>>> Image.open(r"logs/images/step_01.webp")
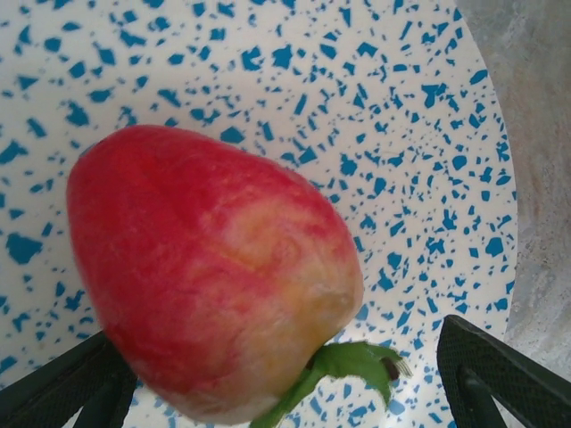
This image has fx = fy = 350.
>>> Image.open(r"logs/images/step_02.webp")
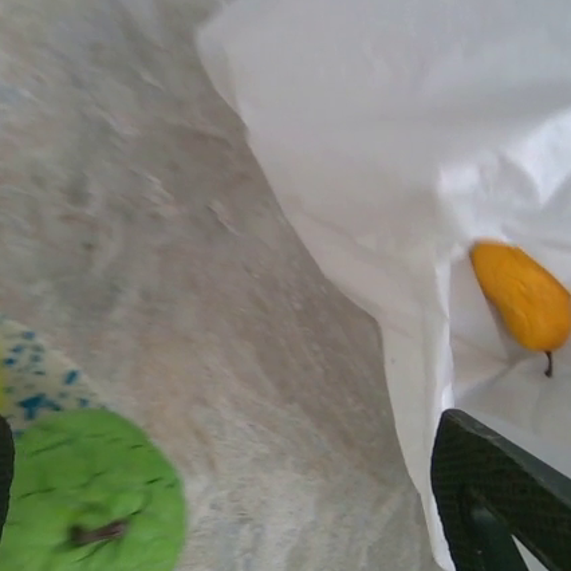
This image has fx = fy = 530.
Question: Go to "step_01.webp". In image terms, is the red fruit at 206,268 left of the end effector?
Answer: yes

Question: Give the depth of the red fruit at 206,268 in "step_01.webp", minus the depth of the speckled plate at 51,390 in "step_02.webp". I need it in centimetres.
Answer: -14.6 cm

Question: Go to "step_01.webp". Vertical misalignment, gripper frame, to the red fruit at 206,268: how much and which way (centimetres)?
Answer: 3.3 cm up

